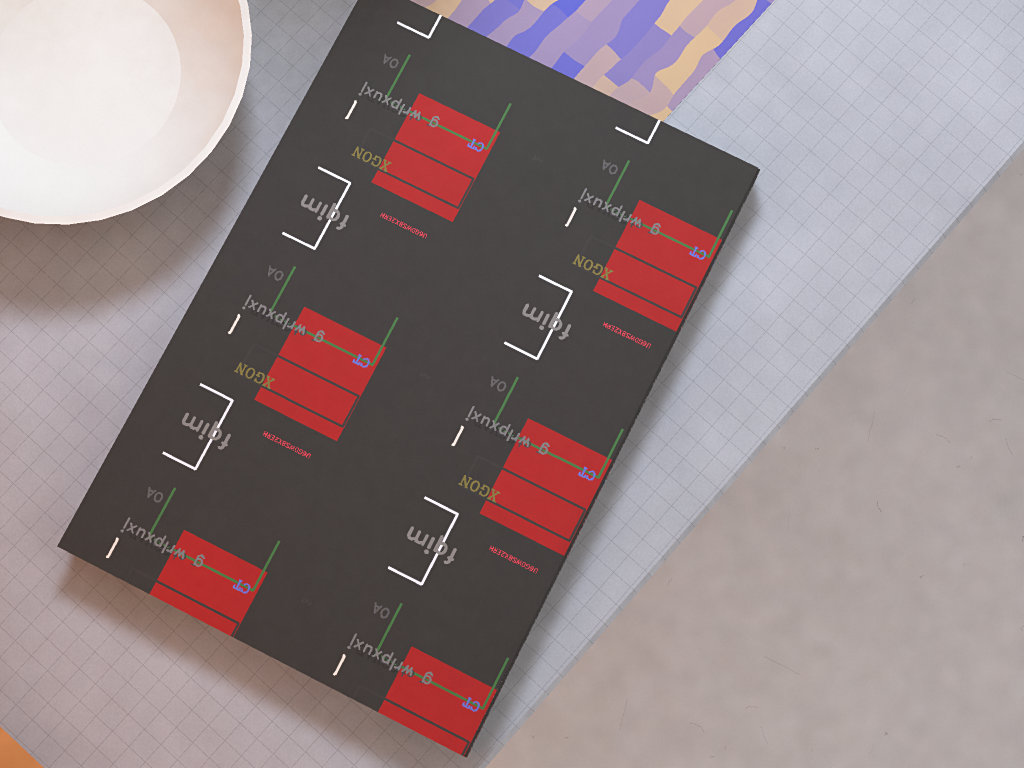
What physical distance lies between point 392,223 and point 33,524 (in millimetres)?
178

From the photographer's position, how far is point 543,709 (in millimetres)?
1593

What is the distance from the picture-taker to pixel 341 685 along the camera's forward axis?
0.683 metres

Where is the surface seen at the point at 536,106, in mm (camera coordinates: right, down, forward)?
(9, -107, 723)

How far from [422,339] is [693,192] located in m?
0.118

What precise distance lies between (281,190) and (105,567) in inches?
6.18

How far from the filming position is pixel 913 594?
1610mm

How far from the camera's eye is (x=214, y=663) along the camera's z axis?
27.65 inches

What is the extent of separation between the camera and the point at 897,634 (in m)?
1.604

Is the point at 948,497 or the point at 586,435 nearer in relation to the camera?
the point at 586,435

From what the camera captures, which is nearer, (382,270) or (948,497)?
(382,270)

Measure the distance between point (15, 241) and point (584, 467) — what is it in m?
0.240

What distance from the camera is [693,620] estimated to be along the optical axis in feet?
5.271

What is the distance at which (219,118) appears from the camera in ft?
2.331

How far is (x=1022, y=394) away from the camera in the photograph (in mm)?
1642

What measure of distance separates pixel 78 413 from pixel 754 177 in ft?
0.903

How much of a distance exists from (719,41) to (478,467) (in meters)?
0.199

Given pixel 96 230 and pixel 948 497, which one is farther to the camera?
pixel 948 497

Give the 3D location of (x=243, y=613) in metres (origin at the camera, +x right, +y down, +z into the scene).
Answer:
(-0.099, 0.084, 0.688)

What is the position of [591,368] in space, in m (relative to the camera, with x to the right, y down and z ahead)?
(0.030, -0.006, 0.704)

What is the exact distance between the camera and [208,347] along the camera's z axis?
27.79 inches
